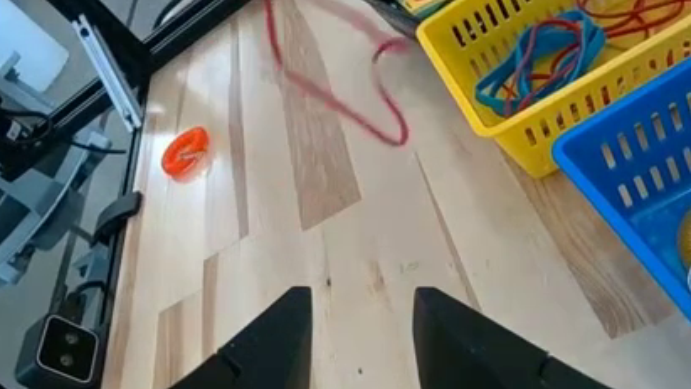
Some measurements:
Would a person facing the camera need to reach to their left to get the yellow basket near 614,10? Yes.
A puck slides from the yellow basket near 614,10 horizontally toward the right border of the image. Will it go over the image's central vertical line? No.
